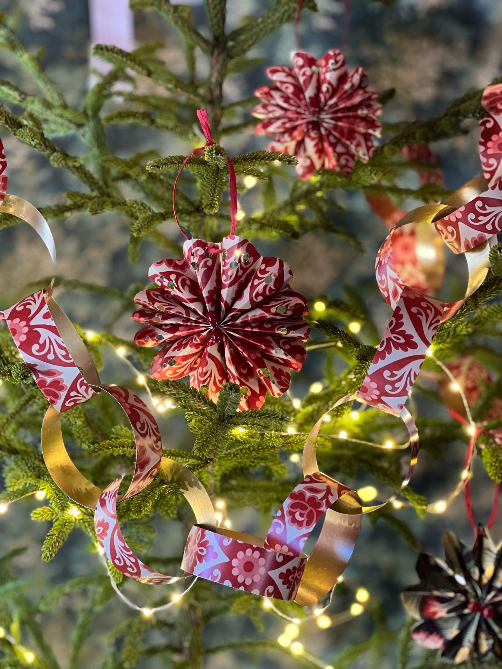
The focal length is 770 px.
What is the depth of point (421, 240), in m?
0.640
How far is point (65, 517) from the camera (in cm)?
44.7
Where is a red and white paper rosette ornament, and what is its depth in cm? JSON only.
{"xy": [225, 317], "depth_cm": 44.3}
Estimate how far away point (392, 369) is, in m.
0.421
